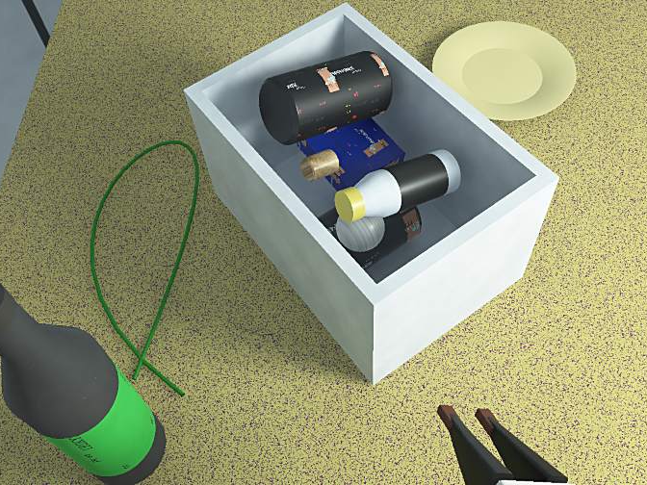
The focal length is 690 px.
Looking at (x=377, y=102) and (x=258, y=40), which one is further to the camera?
(x=258, y=40)

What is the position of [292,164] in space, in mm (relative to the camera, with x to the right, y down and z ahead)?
(-38, -94, 835)

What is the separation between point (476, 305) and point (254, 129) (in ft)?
0.994

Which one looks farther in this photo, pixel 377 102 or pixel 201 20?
pixel 201 20

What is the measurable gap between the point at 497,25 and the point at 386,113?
272 mm

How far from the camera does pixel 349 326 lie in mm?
634

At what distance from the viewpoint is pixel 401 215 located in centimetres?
70.7

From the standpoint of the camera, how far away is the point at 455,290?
63.4 centimetres

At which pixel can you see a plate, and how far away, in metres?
[506, 69], 0.897 metres

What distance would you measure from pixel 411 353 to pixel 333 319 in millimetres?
86

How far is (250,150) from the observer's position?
0.631 meters

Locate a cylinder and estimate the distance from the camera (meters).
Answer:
[320, 165], 0.674 meters

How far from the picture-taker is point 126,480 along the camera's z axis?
626 mm

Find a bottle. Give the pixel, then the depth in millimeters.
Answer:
[65,387], 477 millimeters

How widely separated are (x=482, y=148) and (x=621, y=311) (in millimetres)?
230

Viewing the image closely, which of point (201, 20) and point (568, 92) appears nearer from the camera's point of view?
point (568, 92)

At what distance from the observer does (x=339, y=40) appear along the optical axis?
74.9 centimetres

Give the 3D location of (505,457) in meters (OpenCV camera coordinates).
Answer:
(0.125, 0.147, 0.478)

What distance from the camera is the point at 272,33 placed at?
96.7 centimetres

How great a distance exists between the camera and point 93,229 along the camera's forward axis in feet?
2.615
